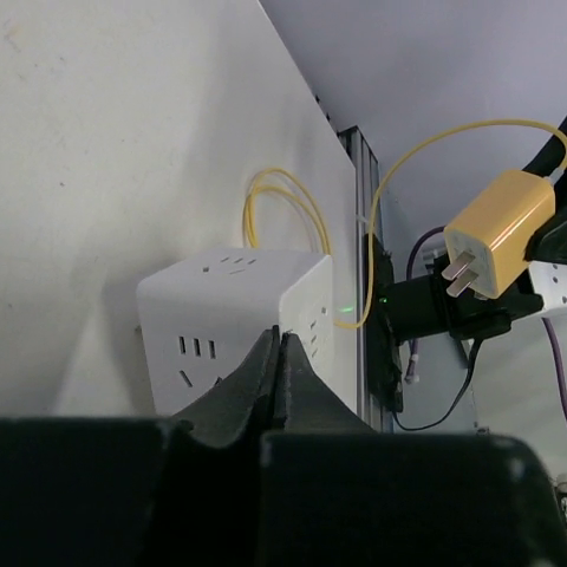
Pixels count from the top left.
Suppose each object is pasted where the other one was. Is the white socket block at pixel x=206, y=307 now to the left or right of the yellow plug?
right

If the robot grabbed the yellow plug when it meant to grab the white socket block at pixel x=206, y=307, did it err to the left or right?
right

